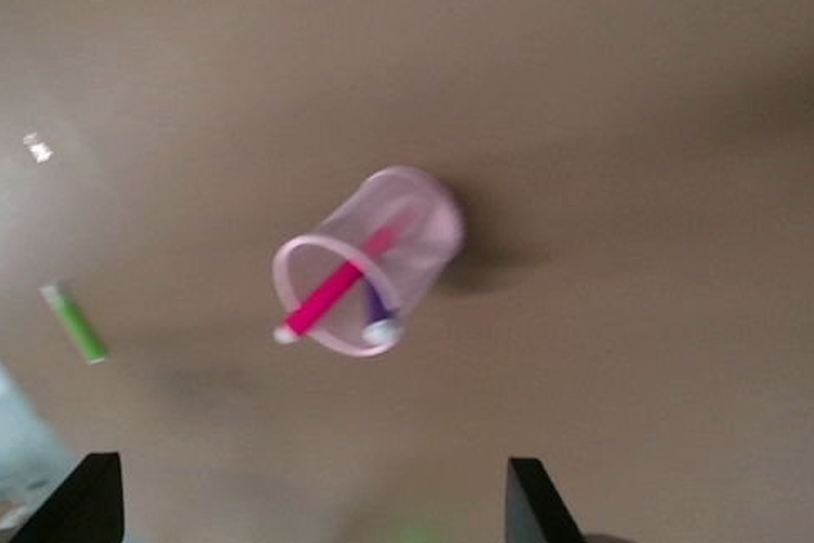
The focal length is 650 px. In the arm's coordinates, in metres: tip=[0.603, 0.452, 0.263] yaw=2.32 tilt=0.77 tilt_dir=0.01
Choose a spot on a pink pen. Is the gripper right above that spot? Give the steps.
Pink pen: pixel (320, 300)
Going straight down, the gripper lands at: (611, 90)
Error right in the image ≈ -0.138 m
Error up in the image ≈ -0.154 m
Image right, in the arm's axes = (cos(yaw), sin(yaw)) = (cos(2.32), sin(2.32)) = (-0.681, 0.732)
Image up, in the arm's axes = (-sin(yaw), cos(yaw)) = (-0.732, -0.681)
Move = error right · image right + error up · image up = -0.138 · (-0.681, 0.732) + (-0.154) · (-0.732, -0.681) = (0.207, 0.004) m
Goal = tip + move = (0.603, 0.452) + (0.207, 0.004) = (0.810, 0.456) m
Distance to move = √(0.207² + 0.004²) = 0.207 m
Lined up (within 0.02 m)? 0.207 ≥ 0.02, so no
